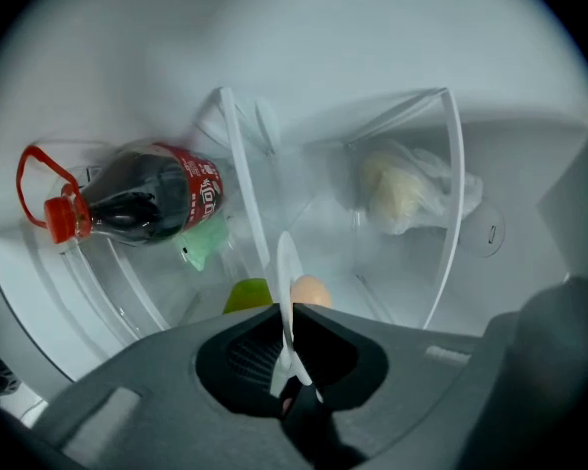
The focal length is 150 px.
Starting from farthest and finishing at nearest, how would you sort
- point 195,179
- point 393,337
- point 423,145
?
point 423,145 > point 195,179 > point 393,337

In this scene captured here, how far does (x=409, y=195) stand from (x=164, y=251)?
550mm

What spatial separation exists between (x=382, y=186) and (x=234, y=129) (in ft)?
0.878

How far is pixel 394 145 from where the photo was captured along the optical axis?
0.839ft

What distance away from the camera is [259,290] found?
0.345m

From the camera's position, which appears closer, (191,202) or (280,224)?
(191,202)

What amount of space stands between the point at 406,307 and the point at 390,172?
0.322 m

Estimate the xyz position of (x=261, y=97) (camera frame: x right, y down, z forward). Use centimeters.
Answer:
(-2.7, -11.7, 10.0)

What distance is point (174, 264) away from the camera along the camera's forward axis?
350 mm

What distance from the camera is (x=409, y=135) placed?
0.816 ft

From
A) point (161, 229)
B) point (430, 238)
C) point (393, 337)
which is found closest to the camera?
point (393, 337)

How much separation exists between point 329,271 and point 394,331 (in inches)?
16.18

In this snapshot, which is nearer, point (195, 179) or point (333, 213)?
point (195, 179)

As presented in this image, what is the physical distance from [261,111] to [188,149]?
4.65 inches

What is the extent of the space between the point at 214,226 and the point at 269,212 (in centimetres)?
14.6

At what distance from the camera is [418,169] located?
0.216 metres

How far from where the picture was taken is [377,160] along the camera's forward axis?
261mm

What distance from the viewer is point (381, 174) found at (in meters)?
0.247

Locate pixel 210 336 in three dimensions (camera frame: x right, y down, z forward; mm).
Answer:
(-41, 50, 60)

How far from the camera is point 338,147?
13.33 inches

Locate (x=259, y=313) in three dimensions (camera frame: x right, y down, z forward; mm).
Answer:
(-22, 51, 91)

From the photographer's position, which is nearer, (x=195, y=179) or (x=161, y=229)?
(x=161, y=229)

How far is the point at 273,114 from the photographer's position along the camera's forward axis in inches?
5.38
